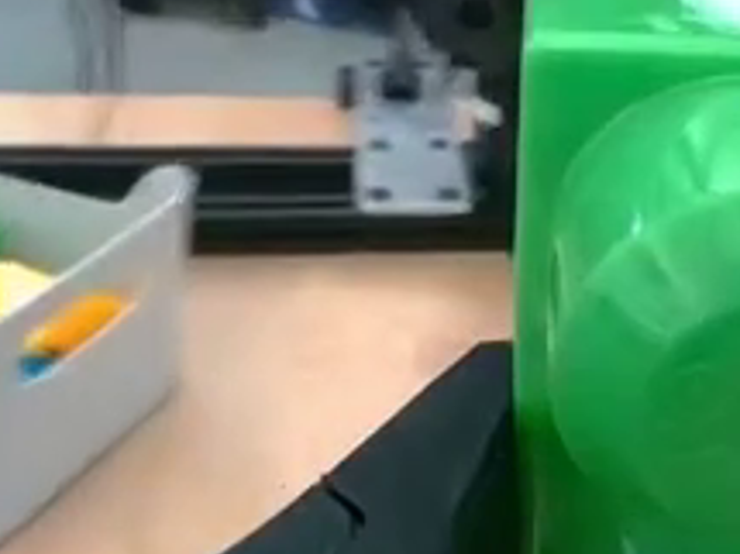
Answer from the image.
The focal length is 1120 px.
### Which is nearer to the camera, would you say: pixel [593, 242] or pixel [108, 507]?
Pixel [593, 242]

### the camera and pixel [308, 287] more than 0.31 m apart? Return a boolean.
True

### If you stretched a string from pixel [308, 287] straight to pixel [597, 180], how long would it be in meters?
0.424 m

